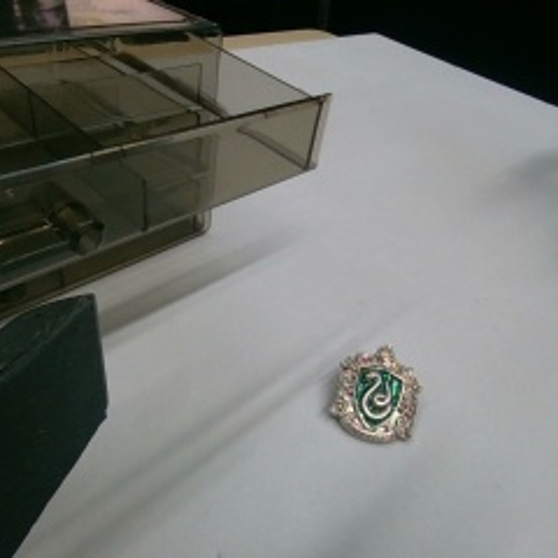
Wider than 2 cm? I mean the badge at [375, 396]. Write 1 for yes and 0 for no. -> 1
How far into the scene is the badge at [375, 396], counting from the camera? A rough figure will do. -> ~0.20 m
